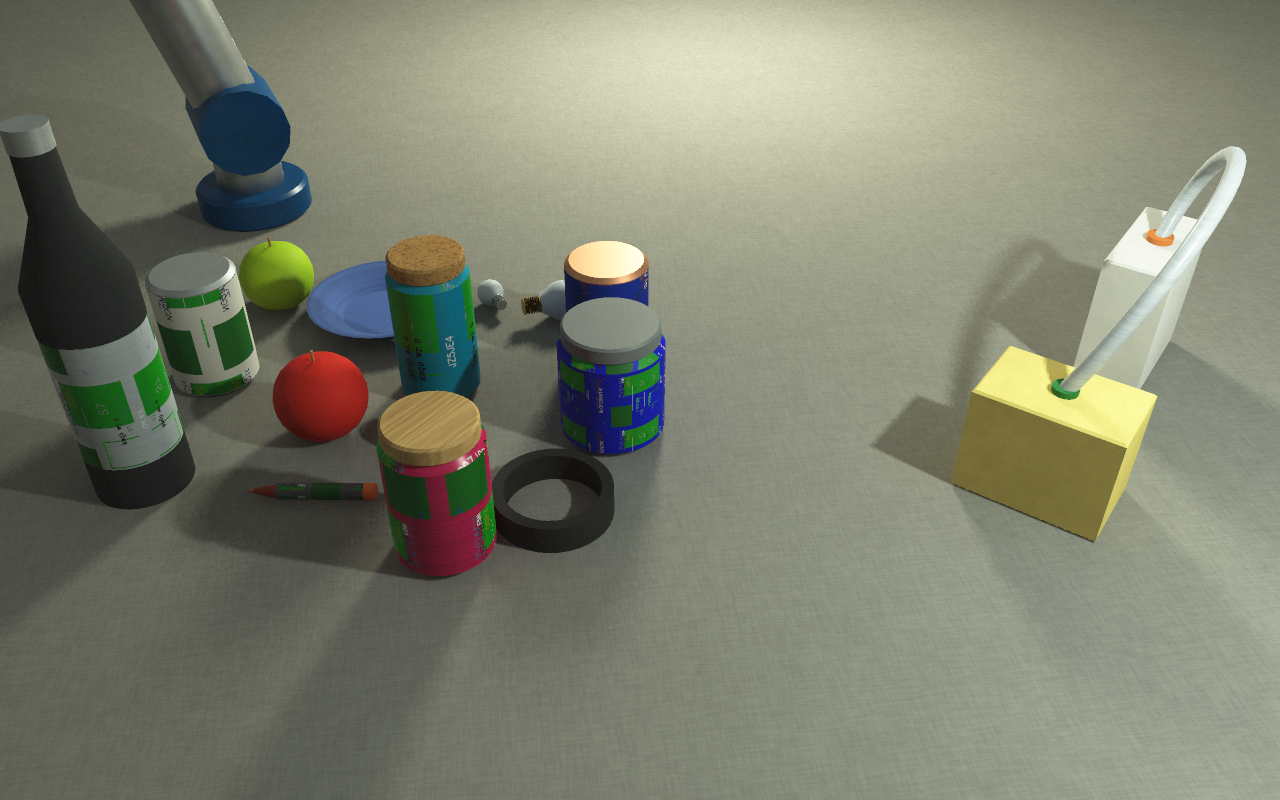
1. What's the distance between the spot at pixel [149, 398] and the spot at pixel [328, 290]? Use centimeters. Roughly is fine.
Somewhere around 30 cm.
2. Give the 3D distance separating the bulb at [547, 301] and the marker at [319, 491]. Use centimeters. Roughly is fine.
I get 31 cm.
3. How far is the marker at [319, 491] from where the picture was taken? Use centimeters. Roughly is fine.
It's 86 cm away.
